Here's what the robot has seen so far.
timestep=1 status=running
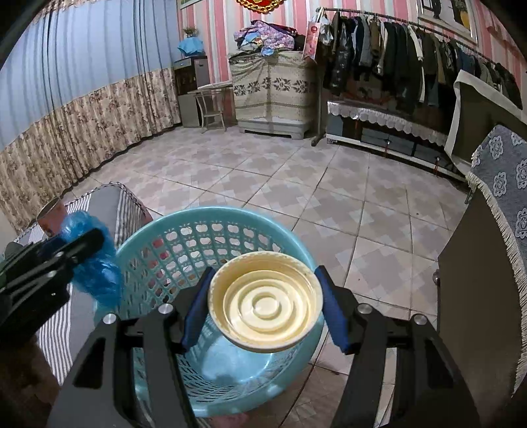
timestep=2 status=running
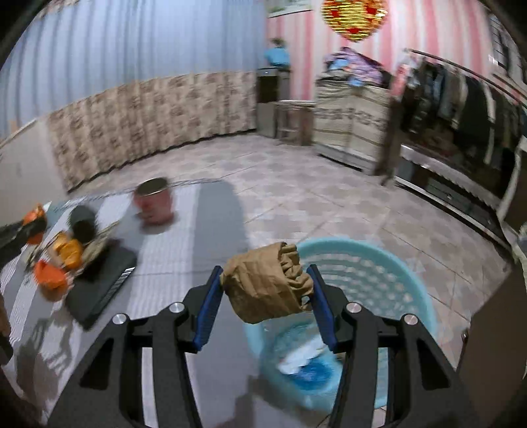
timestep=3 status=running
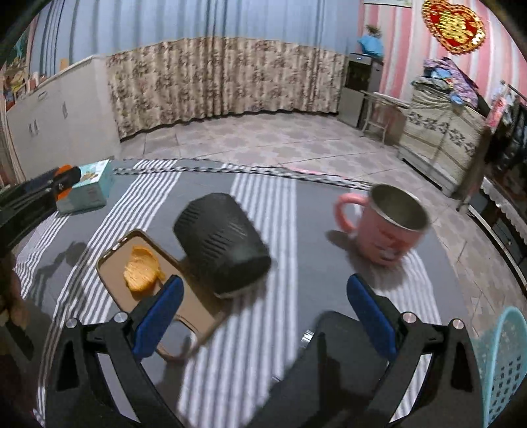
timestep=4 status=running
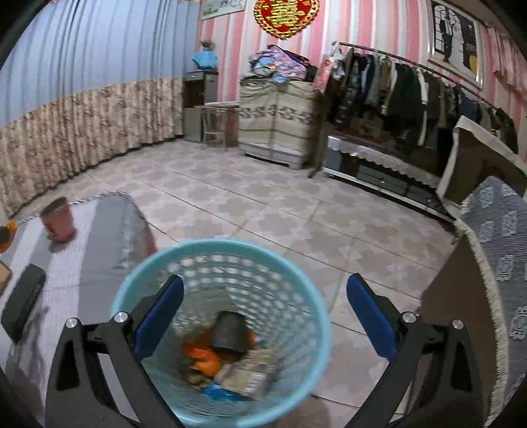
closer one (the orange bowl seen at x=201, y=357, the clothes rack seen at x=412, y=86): The orange bowl
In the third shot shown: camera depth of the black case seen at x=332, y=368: 4.4 inches
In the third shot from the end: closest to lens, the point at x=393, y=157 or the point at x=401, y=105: The point at x=401, y=105
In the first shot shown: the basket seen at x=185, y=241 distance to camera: 11.1 inches
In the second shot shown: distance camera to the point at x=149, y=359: 6.2 inches
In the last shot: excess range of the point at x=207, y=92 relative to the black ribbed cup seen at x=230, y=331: 76.7 inches
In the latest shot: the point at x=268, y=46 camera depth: 61.7 inches
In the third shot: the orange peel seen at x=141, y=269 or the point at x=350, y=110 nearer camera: The orange peel seen at x=141, y=269
